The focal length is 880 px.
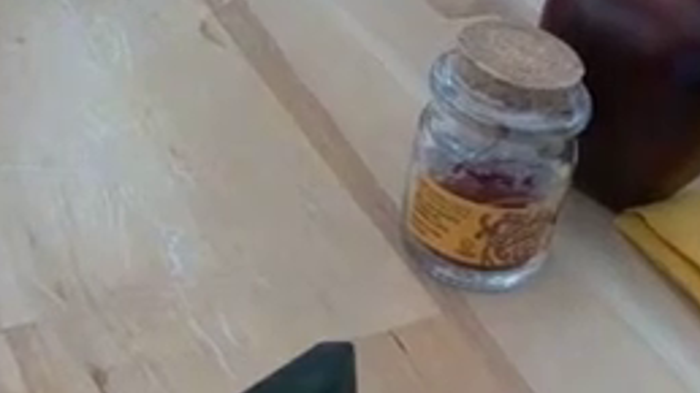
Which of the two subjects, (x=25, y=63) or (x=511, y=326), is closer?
(x=511, y=326)

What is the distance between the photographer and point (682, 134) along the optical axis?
22.9 cm

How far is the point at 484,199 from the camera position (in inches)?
8.20

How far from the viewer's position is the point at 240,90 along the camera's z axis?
287 millimetres

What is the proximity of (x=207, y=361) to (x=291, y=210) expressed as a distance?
5.7 centimetres

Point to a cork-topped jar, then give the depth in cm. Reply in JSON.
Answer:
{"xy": [492, 153], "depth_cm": 20.3}

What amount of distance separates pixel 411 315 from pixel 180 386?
0.187ft

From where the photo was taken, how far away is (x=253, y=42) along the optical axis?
0.313 metres

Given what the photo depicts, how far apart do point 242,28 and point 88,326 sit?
0.483 ft

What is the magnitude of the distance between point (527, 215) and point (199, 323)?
0.082 metres

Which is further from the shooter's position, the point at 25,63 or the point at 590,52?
the point at 25,63

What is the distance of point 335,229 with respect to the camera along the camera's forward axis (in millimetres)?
238

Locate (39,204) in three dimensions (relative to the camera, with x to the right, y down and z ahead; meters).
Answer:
(-0.077, 0.002, 0.234)

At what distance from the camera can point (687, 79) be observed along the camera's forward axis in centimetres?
21.8

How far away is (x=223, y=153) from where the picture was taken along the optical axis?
0.852ft

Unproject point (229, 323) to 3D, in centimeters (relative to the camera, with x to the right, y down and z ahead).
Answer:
(-2.7, 3.0, 20.8)

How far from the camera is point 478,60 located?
0.673ft

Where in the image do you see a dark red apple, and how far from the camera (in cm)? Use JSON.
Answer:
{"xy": [679, 28], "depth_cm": 21.5}

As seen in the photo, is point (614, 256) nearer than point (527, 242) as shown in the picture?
No
